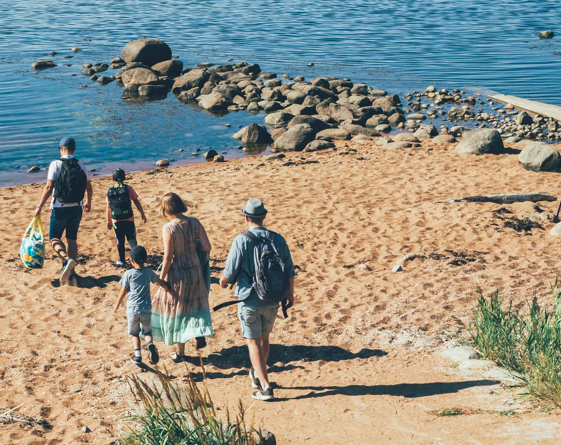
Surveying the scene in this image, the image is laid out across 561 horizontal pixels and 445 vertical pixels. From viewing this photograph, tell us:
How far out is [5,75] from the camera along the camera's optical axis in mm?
30595

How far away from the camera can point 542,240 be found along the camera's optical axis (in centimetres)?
1468

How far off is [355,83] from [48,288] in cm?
1926

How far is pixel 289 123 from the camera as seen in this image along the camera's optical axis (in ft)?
82.5

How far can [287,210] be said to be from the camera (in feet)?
54.3

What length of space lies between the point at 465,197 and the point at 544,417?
872 centimetres

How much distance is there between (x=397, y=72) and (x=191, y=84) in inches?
287

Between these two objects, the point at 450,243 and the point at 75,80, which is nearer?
the point at 450,243

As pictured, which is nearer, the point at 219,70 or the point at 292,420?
the point at 292,420

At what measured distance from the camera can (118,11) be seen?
4301 centimetres

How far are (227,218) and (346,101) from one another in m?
11.5

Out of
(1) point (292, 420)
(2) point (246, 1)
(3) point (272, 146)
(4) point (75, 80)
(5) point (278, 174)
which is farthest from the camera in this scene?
(2) point (246, 1)

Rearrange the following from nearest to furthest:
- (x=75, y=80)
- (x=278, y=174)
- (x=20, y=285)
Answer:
1. (x=20, y=285)
2. (x=278, y=174)
3. (x=75, y=80)

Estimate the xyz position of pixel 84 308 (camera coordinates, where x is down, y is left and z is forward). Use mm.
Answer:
(1147, 2625, 12063)

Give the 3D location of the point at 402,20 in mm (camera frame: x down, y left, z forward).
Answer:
(-8984, -5388, 41148)

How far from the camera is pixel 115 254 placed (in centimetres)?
1420

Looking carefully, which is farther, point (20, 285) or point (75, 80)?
point (75, 80)

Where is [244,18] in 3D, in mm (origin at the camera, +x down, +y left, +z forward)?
(-9300, 1681, 41630)

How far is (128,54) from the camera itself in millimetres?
31701

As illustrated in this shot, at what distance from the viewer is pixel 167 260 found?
31.2 ft

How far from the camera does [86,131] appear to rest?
2520 cm

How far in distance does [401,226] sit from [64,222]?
5835 millimetres

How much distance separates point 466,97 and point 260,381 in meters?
20.6
